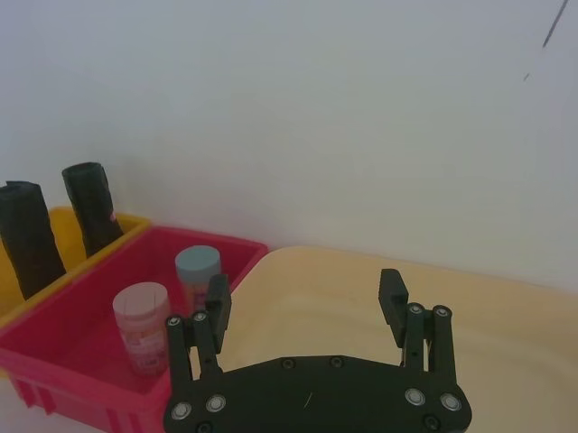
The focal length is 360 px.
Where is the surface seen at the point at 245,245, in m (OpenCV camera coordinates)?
(-0.058, 0.038, 0.452)

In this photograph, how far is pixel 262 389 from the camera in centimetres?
10.8

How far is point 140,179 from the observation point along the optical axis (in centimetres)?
49.4

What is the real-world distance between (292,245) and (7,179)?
505mm

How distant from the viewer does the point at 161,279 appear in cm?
49.0

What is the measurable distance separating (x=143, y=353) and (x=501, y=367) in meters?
0.36

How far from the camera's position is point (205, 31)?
377 millimetres

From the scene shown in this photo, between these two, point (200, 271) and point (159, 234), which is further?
point (159, 234)

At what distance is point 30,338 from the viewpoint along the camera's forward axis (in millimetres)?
333

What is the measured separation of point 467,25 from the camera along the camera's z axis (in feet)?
0.96

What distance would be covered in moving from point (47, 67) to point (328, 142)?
0.39 m

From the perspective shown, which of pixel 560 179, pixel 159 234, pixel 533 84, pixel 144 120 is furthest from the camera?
pixel 159 234

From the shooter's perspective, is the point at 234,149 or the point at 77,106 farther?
the point at 77,106

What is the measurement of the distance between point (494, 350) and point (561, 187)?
7.19 inches

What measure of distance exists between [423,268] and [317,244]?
0.413 ft

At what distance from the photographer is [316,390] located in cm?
10.7

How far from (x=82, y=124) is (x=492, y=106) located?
0.50m

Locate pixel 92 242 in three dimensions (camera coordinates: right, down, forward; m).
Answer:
(-0.256, 0.034, 0.455)

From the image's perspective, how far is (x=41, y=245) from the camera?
0.38 m

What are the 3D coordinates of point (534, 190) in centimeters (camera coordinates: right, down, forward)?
(23.0, -2.4, 33.2)

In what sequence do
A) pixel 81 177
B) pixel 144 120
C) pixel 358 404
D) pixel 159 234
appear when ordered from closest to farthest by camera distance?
pixel 358 404
pixel 81 177
pixel 144 120
pixel 159 234

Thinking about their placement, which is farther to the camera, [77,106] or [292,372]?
[77,106]

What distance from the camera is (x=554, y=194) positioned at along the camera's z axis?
32.7 centimetres
